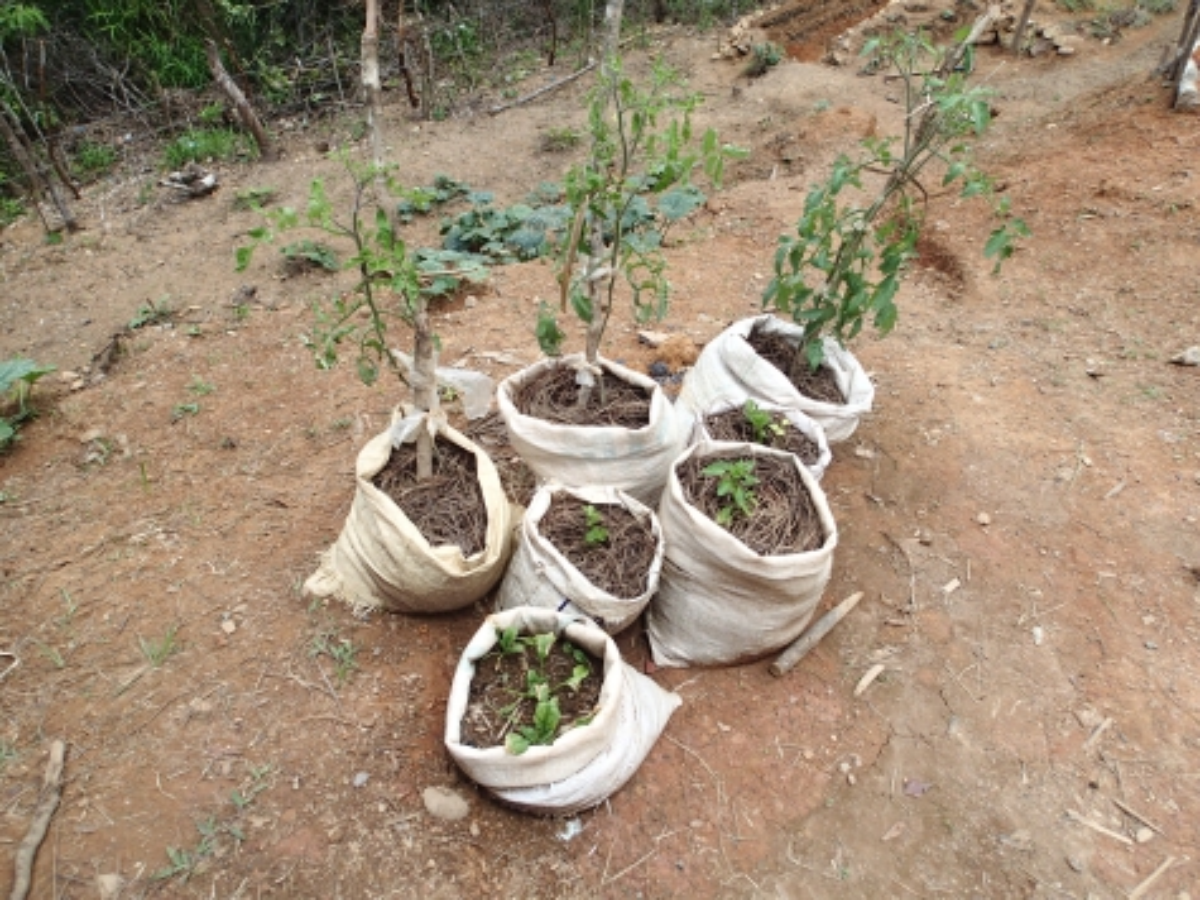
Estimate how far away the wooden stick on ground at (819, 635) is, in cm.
208.6
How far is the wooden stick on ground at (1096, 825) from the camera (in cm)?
176.7
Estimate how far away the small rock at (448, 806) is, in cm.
170.2
